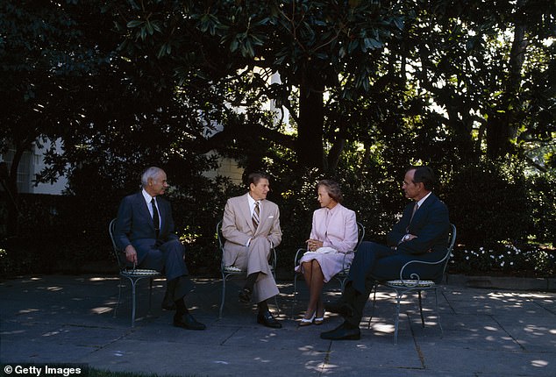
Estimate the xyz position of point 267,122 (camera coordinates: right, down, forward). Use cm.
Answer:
(-26, -158, 1664)

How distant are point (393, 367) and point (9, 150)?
1234cm

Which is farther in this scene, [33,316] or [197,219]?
[197,219]

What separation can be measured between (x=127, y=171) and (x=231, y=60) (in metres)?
4.11

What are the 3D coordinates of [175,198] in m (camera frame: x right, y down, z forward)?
(-1.84, 0.18, 12.61)

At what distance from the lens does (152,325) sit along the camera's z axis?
7.45m

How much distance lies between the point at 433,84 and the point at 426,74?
1.50 ft

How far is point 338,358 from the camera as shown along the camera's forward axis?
603 centimetres

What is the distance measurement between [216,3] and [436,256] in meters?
4.02

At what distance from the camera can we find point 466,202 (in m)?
13.0

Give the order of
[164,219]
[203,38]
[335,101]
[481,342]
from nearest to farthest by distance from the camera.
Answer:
[481,342]
[164,219]
[203,38]
[335,101]

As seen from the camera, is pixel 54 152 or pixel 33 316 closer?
pixel 33 316

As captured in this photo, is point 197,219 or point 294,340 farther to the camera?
point 197,219

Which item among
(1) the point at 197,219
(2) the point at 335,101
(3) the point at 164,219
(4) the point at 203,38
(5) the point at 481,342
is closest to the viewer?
(5) the point at 481,342

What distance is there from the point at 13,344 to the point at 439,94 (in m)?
8.00

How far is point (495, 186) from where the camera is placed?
12.9m

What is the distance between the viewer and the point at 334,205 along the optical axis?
314 inches

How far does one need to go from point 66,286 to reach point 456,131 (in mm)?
7267

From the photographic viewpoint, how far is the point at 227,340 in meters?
6.73

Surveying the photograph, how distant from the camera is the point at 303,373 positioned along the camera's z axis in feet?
17.9

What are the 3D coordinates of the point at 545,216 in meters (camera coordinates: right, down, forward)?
(5.17, 0.53, 13.48)

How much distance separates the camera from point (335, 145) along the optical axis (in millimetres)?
17344

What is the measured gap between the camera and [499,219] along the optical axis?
41.7ft
